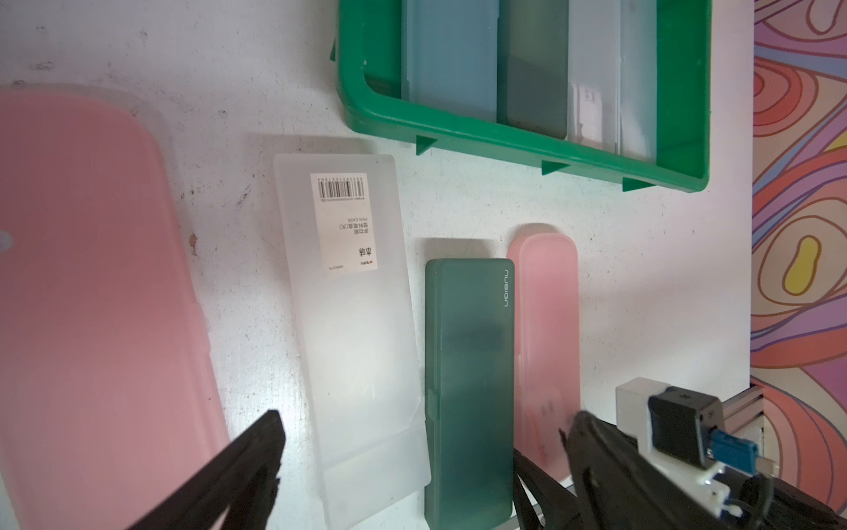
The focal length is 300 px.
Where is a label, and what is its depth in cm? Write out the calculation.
Position in the image: (339, 190)
Edge pixels: (317, 225), (371, 218)
Apparent size = √((371 − 317)² + (225 − 218)²) = 54 px
Actual size ≈ 3.1 cm
Depth = focal length × actual size / apparent size = 300 × 3.1 / 54 = 17.2 cm
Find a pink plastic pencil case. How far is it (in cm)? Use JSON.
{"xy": [542, 255], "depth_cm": 26.1}
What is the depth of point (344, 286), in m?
0.174
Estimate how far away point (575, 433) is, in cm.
8.9
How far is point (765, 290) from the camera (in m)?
0.536
